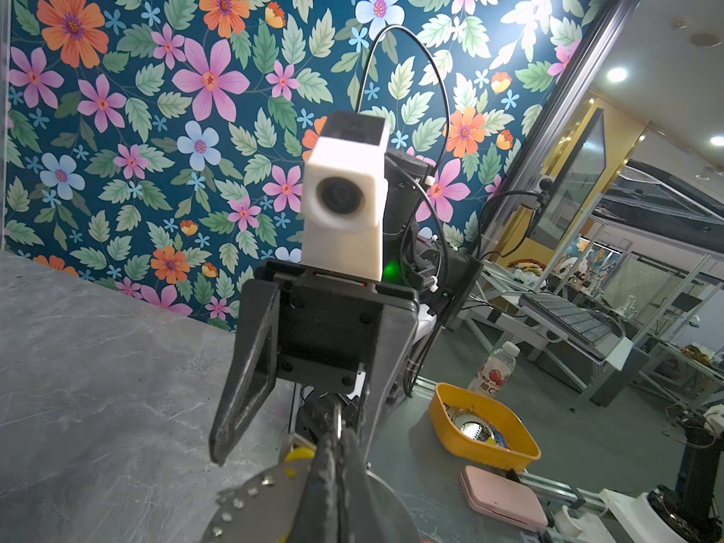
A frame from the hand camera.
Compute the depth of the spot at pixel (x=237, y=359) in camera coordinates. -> Roughly 13.7 cm from the viewpoint.
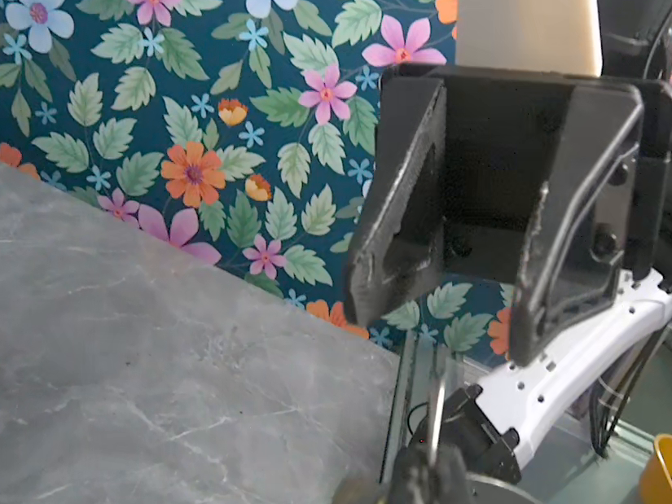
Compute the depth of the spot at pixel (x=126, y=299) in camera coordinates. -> Roughly 65.1 cm from the viewpoint.
